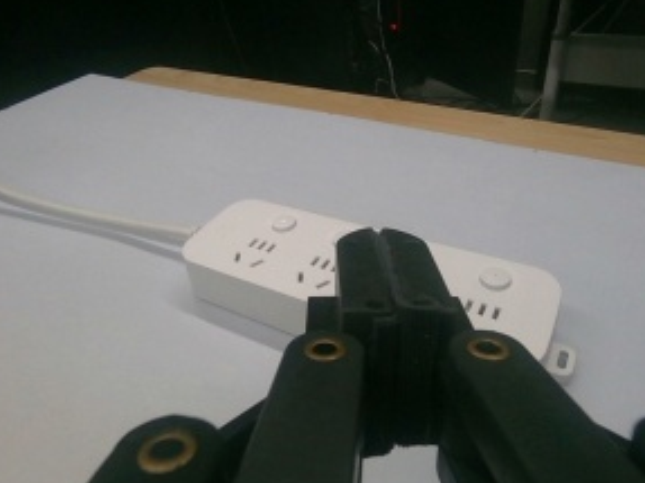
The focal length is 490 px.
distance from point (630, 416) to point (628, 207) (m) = 0.170
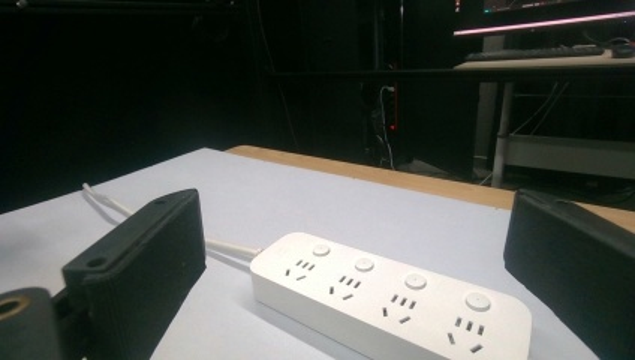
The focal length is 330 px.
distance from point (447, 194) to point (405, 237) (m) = 0.145
